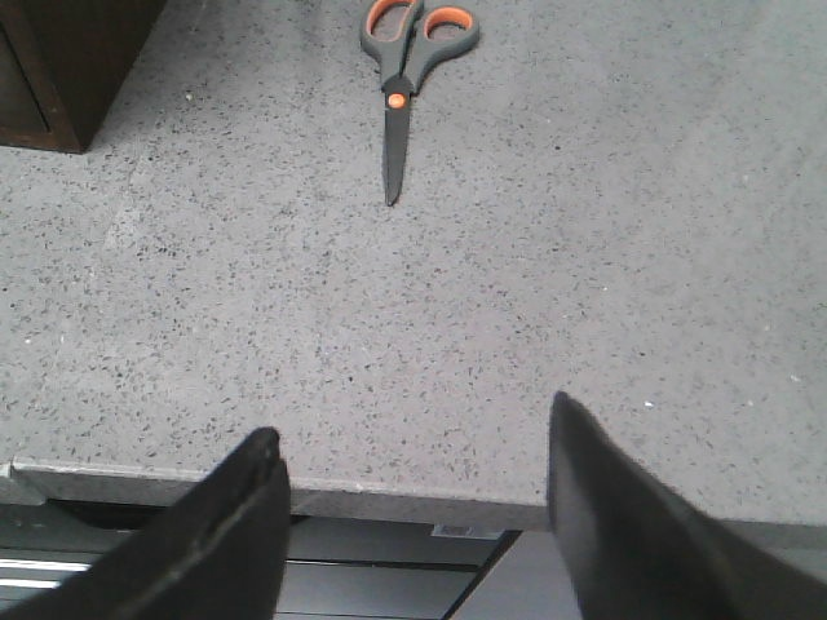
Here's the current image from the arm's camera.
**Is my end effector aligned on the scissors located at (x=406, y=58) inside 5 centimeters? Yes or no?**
No

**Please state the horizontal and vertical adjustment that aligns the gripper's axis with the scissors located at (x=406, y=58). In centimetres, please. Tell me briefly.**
Shift 0.8 centimeters to the left and 6.9 centimeters up.

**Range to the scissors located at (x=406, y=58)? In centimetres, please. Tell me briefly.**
Its depth is about 41.8 centimeters.

